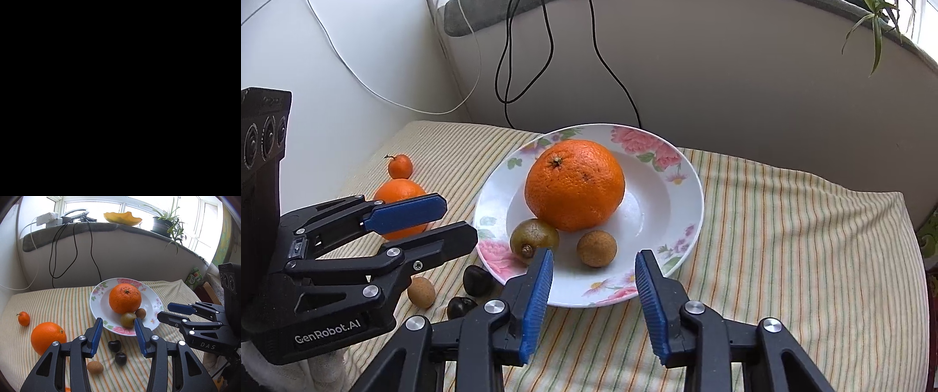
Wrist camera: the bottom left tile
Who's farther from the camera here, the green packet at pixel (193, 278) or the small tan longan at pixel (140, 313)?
the green packet
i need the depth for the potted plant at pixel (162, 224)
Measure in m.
0.364 metres
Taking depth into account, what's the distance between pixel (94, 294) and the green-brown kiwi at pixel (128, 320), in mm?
100 millimetres
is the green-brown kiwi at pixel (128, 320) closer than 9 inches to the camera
yes
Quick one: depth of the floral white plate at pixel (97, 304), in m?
0.204 metres
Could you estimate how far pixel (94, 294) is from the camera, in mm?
216 millimetres
